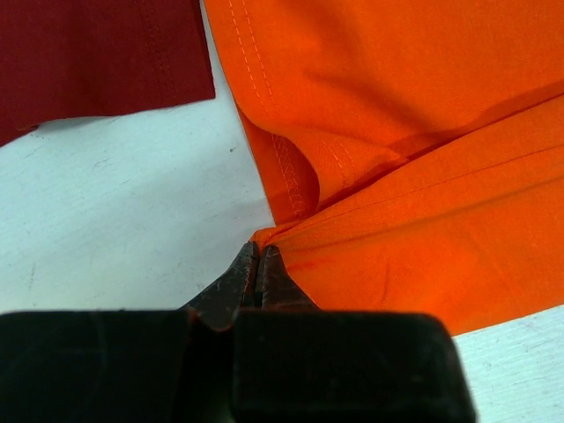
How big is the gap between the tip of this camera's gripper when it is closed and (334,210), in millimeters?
36

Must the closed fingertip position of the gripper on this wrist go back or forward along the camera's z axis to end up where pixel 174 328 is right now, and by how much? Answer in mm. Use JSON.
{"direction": "back", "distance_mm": 111}

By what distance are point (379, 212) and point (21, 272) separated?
0.195m

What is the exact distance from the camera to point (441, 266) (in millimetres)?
167

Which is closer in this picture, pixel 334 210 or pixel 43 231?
pixel 334 210

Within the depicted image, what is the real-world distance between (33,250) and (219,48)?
0.481ft

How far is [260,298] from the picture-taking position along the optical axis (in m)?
0.089

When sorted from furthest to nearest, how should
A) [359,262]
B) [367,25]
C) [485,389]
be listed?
[485,389]
[359,262]
[367,25]

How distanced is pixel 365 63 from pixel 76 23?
0.422 feet

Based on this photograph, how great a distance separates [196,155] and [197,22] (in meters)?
0.059

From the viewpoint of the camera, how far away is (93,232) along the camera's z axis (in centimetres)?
18.3

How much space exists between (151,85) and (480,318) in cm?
19.8

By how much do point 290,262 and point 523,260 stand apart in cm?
11.3

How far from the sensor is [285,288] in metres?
0.096

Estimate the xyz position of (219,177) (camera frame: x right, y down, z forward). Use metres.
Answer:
(-0.027, -0.018, 0.171)

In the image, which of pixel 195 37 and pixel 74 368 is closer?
pixel 74 368

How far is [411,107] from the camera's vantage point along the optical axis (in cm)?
15.3

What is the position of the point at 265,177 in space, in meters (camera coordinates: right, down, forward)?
(-0.005, -0.018, 0.168)

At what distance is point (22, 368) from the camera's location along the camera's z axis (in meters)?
0.032

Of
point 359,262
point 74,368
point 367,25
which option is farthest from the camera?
point 359,262

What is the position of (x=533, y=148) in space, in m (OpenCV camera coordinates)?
(0.112, -0.029, 0.149)

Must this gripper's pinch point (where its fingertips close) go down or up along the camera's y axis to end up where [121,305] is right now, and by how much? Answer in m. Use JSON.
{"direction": "down", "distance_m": 0.034}

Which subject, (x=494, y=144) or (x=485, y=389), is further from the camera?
(x=485, y=389)

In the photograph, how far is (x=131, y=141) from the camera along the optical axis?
16.9cm

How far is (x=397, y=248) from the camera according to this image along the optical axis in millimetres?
166

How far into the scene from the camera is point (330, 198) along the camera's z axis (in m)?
0.158

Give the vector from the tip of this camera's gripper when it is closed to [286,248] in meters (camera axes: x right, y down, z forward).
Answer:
(0.011, -0.001, 0.008)
